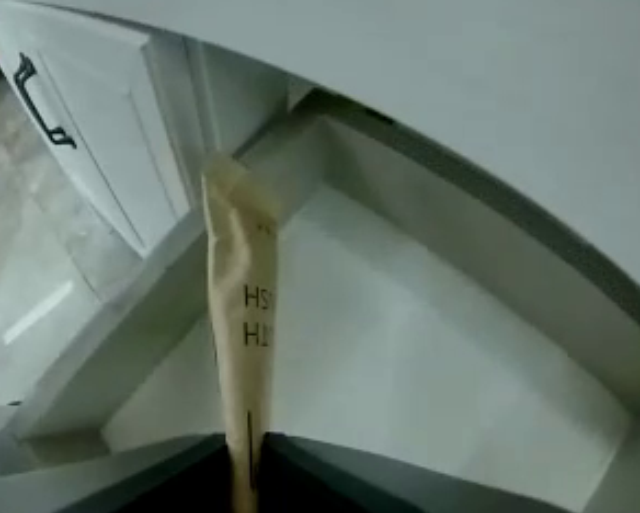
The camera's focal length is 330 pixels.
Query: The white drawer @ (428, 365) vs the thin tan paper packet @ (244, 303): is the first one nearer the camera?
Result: No.
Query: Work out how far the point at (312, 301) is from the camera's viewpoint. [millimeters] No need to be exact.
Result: Around 169 millimetres.
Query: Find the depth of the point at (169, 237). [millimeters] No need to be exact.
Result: Around 135 millimetres.
